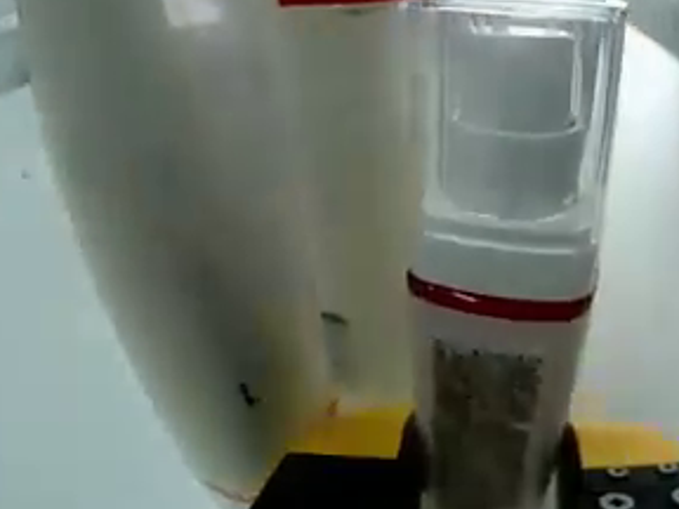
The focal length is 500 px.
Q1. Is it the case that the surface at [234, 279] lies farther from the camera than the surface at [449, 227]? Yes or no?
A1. yes

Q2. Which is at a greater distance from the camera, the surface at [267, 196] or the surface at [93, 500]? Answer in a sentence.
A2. It would be the surface at [93, 500].

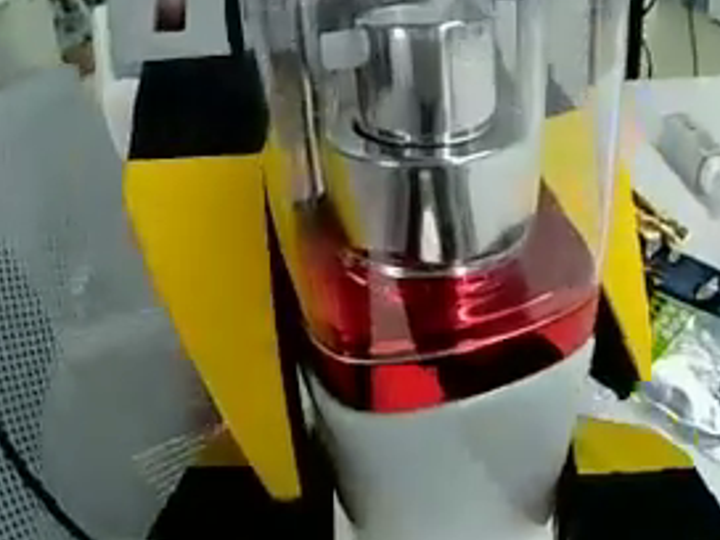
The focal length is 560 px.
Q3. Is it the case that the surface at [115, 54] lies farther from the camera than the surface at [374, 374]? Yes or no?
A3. yes

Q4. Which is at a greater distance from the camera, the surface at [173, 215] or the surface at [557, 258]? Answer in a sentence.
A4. It would be the surface at [173, 215].

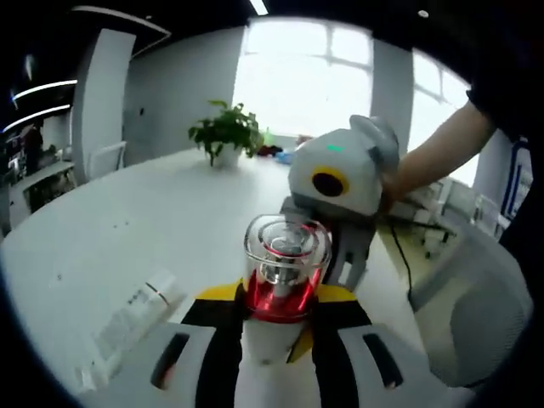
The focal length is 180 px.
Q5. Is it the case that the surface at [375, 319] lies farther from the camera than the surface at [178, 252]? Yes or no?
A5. no

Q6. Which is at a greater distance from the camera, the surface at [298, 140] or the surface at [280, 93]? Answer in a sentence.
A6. It would be the surface at [280, 93].

